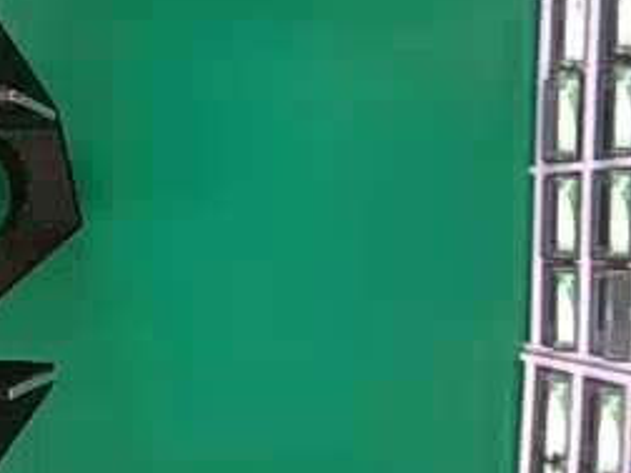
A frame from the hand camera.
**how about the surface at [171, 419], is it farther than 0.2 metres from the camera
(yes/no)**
yes

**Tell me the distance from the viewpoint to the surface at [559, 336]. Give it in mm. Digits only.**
471

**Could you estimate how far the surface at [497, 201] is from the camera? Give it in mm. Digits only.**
477

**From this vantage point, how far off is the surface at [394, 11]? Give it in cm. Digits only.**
41.4

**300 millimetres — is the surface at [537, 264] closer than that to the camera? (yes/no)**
no

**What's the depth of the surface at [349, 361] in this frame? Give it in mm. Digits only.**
396

